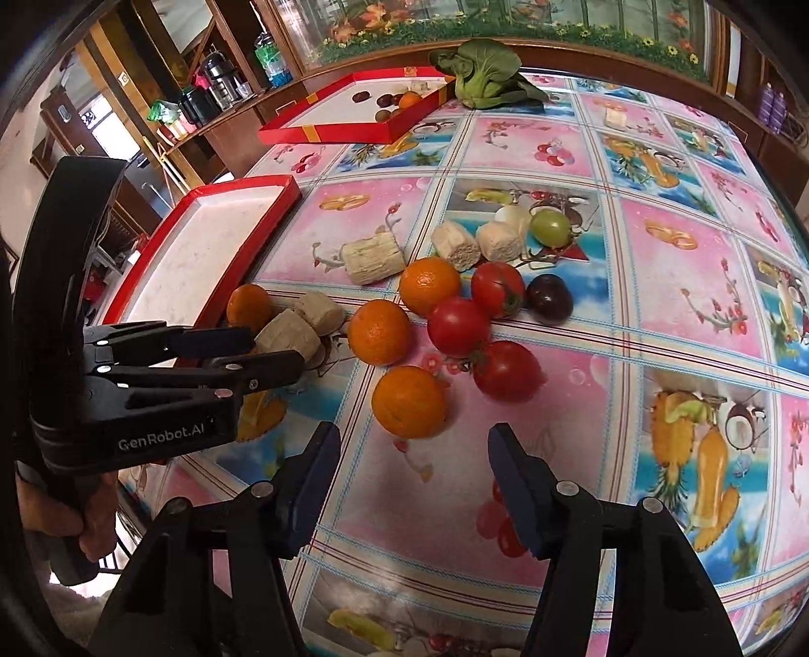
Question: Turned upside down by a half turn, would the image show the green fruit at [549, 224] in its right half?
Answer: no

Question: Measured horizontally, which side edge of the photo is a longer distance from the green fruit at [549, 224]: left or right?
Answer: left

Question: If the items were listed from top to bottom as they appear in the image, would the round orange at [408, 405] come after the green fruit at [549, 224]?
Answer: yes

